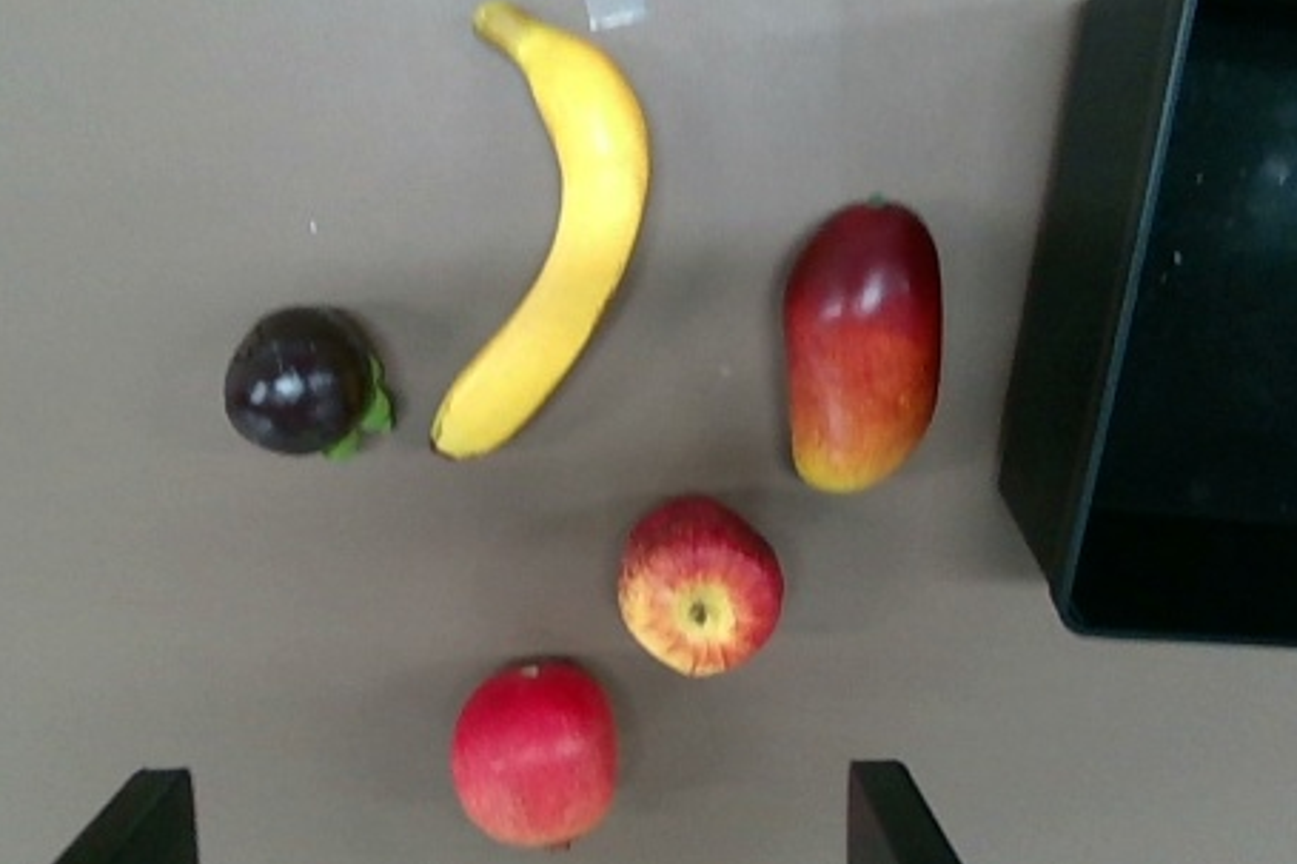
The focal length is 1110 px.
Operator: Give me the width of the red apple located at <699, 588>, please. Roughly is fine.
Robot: Somewhere near 7 cm.
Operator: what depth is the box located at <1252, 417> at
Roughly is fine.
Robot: The depth is 48 cm.
